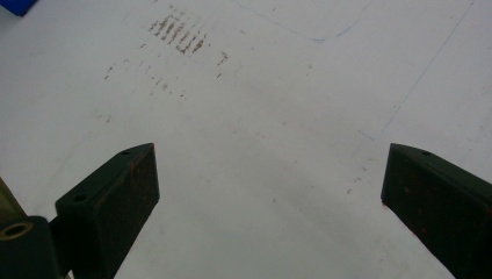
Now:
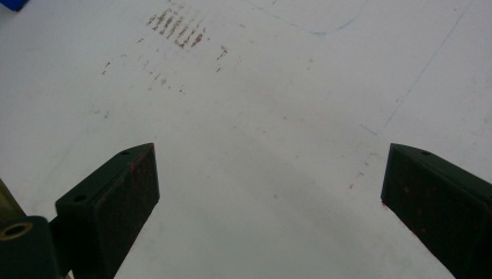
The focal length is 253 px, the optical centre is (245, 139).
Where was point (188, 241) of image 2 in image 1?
[188, 244]
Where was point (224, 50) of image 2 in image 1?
[225, 56]
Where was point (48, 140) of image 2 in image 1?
[50, 143]
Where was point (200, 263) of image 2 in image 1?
[200, 266]
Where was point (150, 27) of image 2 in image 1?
[152, 33]
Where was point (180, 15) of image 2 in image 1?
[181, 21]
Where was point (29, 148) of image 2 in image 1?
[32, 151]
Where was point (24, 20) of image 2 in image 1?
[29, 25]
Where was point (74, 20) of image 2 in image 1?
[78, 25]
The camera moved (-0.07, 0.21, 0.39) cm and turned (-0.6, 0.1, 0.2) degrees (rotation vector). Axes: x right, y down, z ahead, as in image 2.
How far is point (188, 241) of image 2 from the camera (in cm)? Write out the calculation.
Same point in image 1: (188, 244)
Lens distortion: small
Without the rotation = (188, 244) rotated by (0.6, -0.1, -0.2) degrees = (188, 241)
Parallax in x = 188 - 188 = 0 px, too small to triangulate
Depth by eye ≈ 23.6 cm
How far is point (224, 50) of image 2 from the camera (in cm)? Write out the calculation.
Same point in image 1: (225, 56)
Lens distortion: small
Without the rotation = (225, 56) rotated by (0.6, -0.1, -0.2) degrees = (224, 53)
Parallax in y = 53 - 50 = 3 px, too small to triangulate
Depth by eye ≈ 29.5 cm
